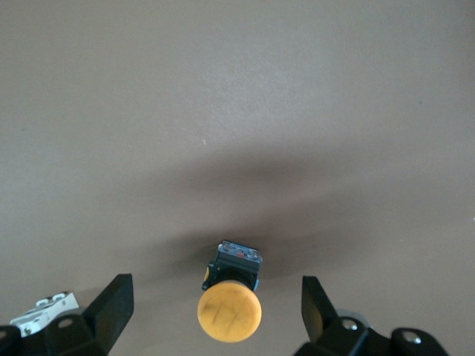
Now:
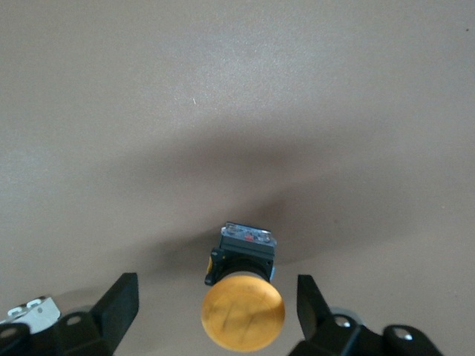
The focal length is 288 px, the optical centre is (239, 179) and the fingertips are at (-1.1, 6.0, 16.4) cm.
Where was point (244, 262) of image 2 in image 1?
[234, 274]
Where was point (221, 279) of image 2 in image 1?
[215, 285]
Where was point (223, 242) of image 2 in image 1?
[219, 256]
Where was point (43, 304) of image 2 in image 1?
[66, 298]
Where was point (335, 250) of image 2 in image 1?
[311, 268]
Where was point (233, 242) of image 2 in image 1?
[227, 257]
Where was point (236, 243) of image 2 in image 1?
[229, 258]
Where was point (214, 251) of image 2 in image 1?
[211, 263]
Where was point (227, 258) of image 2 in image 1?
[221, 269]
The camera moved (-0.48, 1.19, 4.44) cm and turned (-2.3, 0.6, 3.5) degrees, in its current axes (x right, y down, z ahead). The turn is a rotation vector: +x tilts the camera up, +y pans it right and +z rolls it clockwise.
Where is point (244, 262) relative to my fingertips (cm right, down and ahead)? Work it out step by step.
Match in image 1: (234, 274)
Lens distortion: small
Corrected for the turn = (234, 274) rotated by (2.3, -0.6, -3.5) degrees = (236, 262)
Disparity in x = 236 - 244 = -8 px, too small to triangulate
Depth ≈ 15.6 cm
Right of the camera = (x - centre x) × depth / focal length = (244 - 239) × 15.6 / 288 = 0.3 cm
Down from the camera = (y - centre y) × depth / focal length = (262 - 179) × 15.6 / 288 = 4.5 cm
Offset = (right, down, depth) - fingertips = (0.3, 4.5, 15.6) - (-1.1, 6.0, 16.4) = (1.4, -1.5, -0.8) cm
Between the fingers? maybe
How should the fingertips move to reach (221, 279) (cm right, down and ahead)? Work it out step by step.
Match in image 1: (215, 285)
Lens distortion: small
Corrected for the turn = (215, 285) rotated by (2.3, -0.6, -3.5) degrees = (218, 273)
Disparity in y = 273 - 279 = -6 px, too small to triangulate
Depth ≈ 13.3 cm
Right of the camera = (x - centre x) × depth / focal length = (221 - 239) × 13.3 / 288 = -0.8 cm
Down from the camera = (y - centre y) × depth / focal length = (279 - 179) × 13.3 / 288 = 4.6 cm
Offset = (right, down, depth) - fingertips = (-0.8, 4.6, 13.3) - (-1.1, 6.0, 16.4) = (0.3, -1.4, -3.1) cm
Between the fingers? maybe
